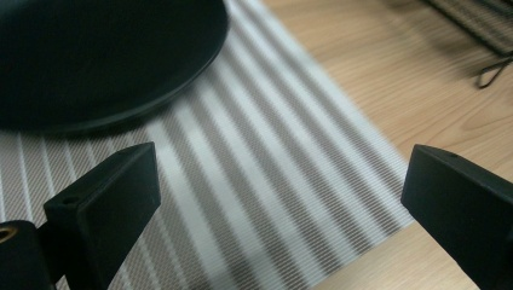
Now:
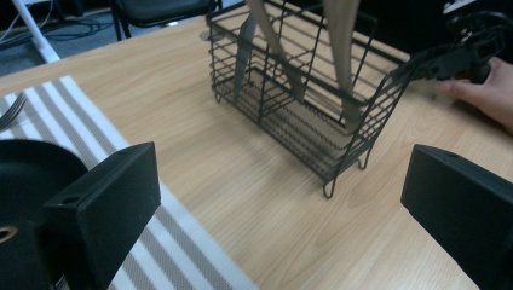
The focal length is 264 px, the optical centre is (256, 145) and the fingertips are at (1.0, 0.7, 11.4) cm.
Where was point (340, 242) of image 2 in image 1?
[493, 133]
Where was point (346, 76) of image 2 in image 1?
out of view
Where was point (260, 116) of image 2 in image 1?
out of view
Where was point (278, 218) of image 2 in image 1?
[419, 92]
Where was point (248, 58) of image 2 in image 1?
out of view
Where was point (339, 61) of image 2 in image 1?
out of view
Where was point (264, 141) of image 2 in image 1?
[404, 19]
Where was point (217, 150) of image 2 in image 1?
[348, 15]
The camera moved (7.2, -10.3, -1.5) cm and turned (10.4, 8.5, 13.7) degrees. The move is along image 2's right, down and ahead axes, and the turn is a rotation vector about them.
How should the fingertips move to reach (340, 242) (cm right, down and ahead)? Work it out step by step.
Same point in image 1: (493, 133)
Lens distortion: small
With the camera's turn undone = (493, 133) rotated by (-10.4, -8.5, -13.7) degrees = (426, 134)
Shift in y = 134 − 242 = -108 px
Pixels from centre = 134 − 145 = -11 px
Depth = (focal length × move down − pixels from centre × move ahead) / shift = (264 × (-10.3) − (-11) × (-1.5)) / (-108) = (-2719.2 − 16.5) / (-108) = -2735.7 / (-108) = 25.3 cm
Right of the camera = (x − centre x) × depth / focal length = (340 − 256) × 25.3 / 264 = 8.1 cm
Down from the camera = (y − centre y) × depth / focal length = (242 − 145) × 25.3 / 264 = 9.3 cm
From the fingertips = (right, down, depth) − fingertips = (8.1, 9.3, 25.3) − (1.0, 0.7, 11.4) = (7.1, 8.6, 13.9) cm
Between the fingers? no
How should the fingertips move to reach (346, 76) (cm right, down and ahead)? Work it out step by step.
Same point in image 1: out of view, so can't triangulate
Depth by eye ≈ 17.1 cm
Right of the camera = (x − centre x) × depth / focal length = (346 − 256) × 17.1 / 264 = 5.8 cm
Down from the camera = (y − centre y) × depth / focal length = (76 − 145) × 17.1 / 264 = -4.5 cm
From the fingertips = (right, down, depth) − fingertips = (5.8, -4.5, 17.1) − (1.0, 0.7, 11.4) = (4.8, -5.2, 5.7) cm
Between the fingers? no
